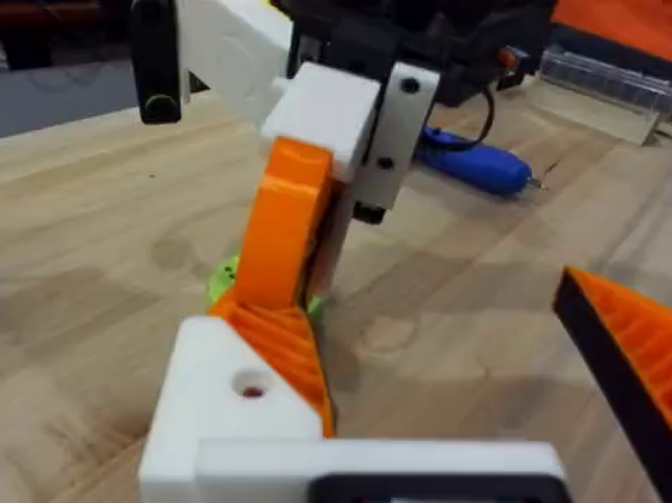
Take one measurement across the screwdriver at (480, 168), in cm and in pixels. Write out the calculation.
True size ~ 4.5 cm
Opposite edges: (475, 185), (488, 146)
Size in the image = sqrt((488 - 475)**2 + (185 - 146)**2) = 41 px
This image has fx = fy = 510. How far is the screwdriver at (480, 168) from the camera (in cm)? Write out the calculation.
Distance = focal length * true size / size in the image = 510 * 4.5 / 41 = 56.0 cm
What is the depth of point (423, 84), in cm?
20.5
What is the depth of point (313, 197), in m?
0.16
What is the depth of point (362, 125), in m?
0.19
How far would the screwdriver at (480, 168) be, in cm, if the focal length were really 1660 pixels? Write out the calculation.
Distance = focal length * true size / size in the image = 1660 * 4.5 / 41 = 182.2 cm
